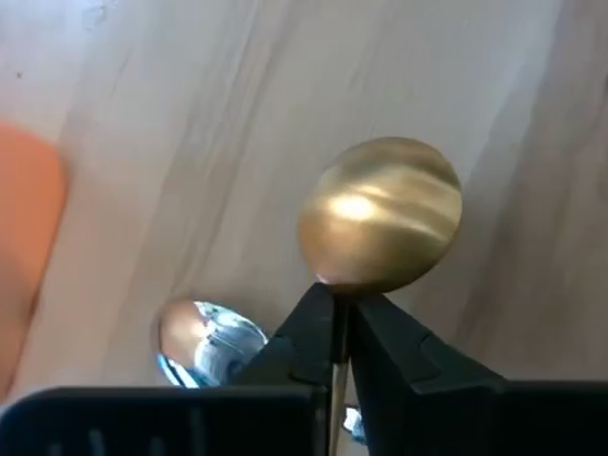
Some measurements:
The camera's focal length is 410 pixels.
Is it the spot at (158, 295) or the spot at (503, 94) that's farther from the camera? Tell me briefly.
Looks like the spot at (158, 295).

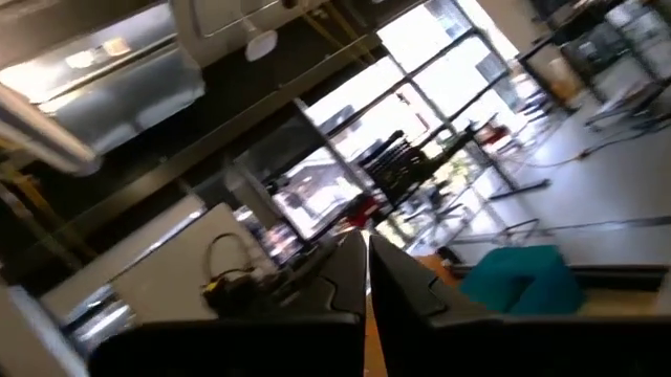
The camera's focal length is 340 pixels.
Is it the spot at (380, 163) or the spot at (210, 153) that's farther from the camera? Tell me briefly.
Looks like the spot at (210, 153).

